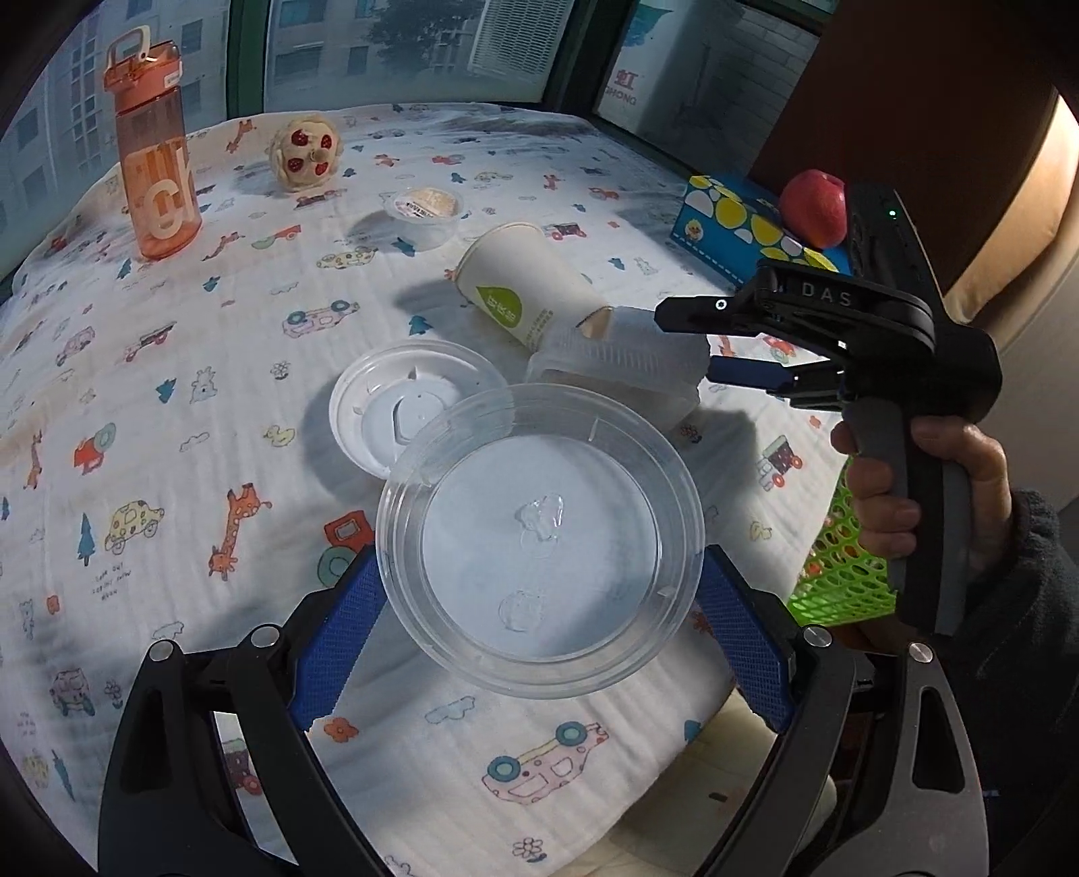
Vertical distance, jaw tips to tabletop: 0.060m
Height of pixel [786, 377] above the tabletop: 0.057m
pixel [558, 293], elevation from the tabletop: 0.048m
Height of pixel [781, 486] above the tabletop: 0.000m
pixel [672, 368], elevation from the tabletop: 0.048m
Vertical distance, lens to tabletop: 0.185m
